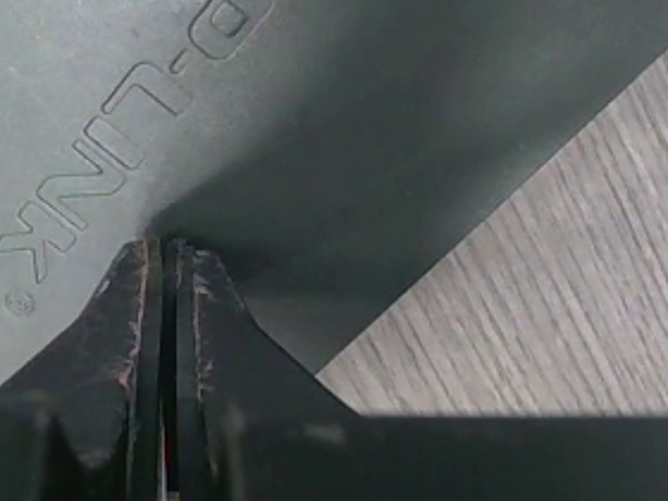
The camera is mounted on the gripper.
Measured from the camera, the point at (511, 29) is 13.5 cm away.
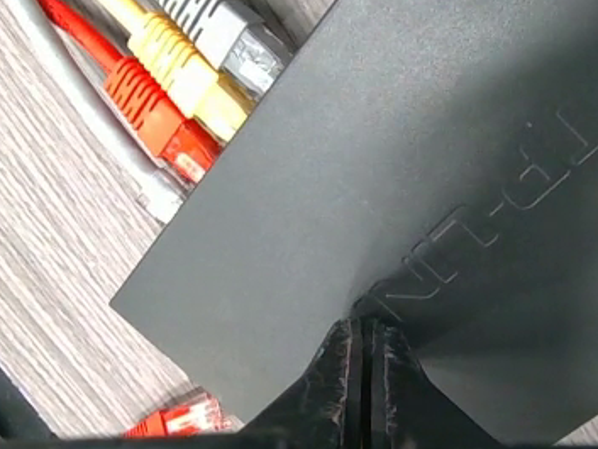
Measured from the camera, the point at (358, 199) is 14.2 cm away.
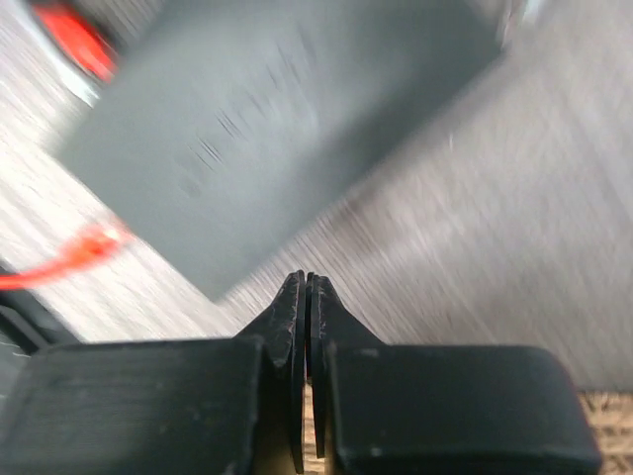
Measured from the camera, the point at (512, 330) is 20.4 cm away.
